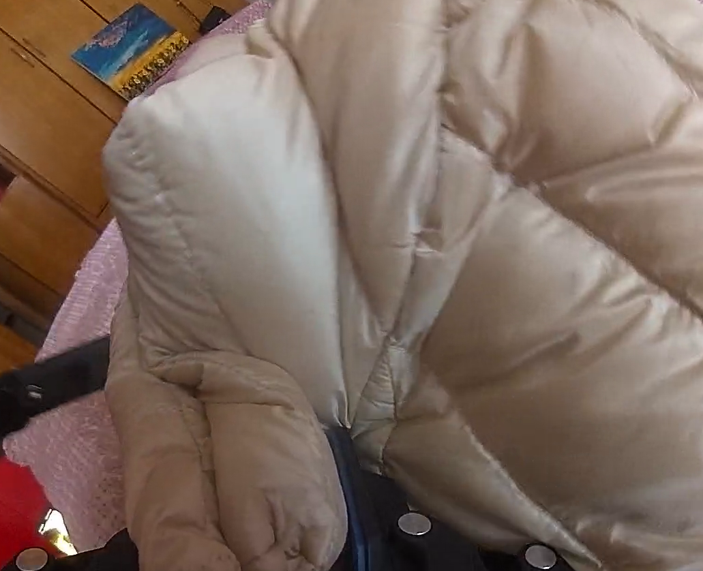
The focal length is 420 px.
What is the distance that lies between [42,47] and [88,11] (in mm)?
293

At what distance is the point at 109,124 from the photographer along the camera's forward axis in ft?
4.998

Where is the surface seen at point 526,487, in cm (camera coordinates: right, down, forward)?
(4.0, 4.2, 8.0)

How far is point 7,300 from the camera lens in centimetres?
154.2

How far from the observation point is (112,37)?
1457mm

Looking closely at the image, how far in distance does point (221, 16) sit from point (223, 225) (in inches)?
92.36

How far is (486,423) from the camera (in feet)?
0.285

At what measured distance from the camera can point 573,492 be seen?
72 millimetres

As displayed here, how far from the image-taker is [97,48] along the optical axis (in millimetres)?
1413

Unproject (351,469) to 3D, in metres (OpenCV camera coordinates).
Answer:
(0.001, 0.041, 0.089)

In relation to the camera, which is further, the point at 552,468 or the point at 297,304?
the point at 297,304

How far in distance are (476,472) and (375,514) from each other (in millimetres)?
24

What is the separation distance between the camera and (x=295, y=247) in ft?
0.313

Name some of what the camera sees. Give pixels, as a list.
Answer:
- jacket (524, 206)

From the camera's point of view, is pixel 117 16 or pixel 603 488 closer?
pixel 603 488

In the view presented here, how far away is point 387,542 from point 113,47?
208.4cm

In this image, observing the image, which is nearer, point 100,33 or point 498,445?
point 498,445

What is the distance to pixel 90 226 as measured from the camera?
1.555 metres
